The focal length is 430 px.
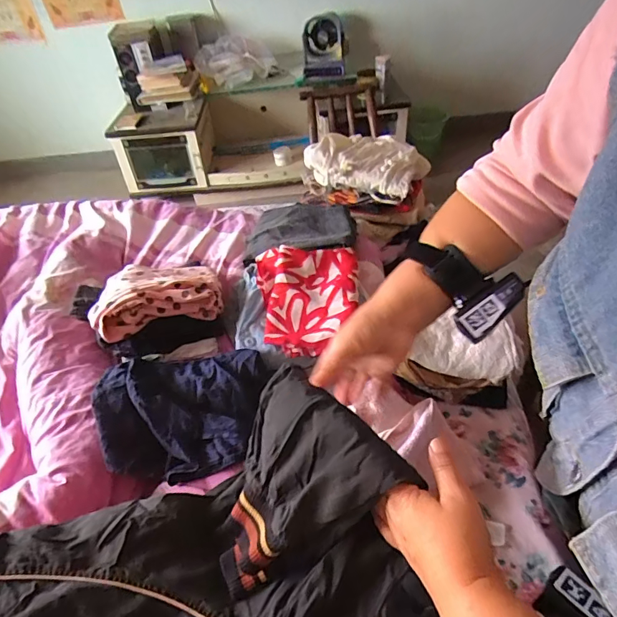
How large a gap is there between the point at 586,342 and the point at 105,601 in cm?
43.4

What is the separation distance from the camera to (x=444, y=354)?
0.690 m

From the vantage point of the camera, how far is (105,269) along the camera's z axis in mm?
952

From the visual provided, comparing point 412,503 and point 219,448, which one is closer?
point 412,503

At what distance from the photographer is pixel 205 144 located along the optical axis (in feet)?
7.357

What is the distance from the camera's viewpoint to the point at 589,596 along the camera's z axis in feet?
0.918

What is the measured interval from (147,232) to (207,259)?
0.693ft

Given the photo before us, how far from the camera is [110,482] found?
1.862 feet

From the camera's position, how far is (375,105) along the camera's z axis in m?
2.028

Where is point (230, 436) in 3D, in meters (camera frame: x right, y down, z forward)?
(-0.106, 0.174, 0.590)

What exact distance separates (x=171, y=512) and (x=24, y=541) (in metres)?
0.137

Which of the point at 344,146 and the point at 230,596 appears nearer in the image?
the point at 230,596

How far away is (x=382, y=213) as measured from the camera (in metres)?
1.003

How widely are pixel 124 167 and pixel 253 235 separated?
1.550 metres

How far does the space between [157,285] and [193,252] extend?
0.262 metres

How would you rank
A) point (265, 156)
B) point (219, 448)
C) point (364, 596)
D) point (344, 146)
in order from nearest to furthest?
point (364, 596) < point (219, 448) < point (344, 146) < point (265, 156)

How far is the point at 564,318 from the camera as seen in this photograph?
0.280 m

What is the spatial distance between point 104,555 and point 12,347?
1.684 feet

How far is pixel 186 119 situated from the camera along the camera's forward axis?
2.075 m

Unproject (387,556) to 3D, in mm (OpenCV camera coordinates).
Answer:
(68, 211, 369)

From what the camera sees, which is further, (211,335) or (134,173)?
(134,173)

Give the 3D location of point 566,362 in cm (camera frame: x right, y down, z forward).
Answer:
(16.4, 3.4, 27.5)

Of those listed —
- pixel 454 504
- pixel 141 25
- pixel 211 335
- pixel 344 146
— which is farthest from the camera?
pixel 141 25
